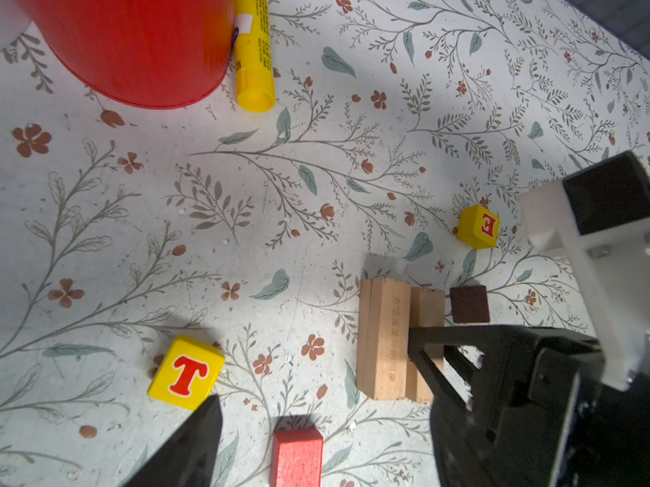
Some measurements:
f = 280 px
Relative to my fingers, the small red cube at pixel (296, 475) is on my left.
To bring the jaws onto the small red cube at pixel (296, 475) vertically in the wrist view, the gripper should travel 0.104 meters down.
The fingertips would draw even with the small red cube at pixel (296, 475) after a forward move of 0.035 meters.
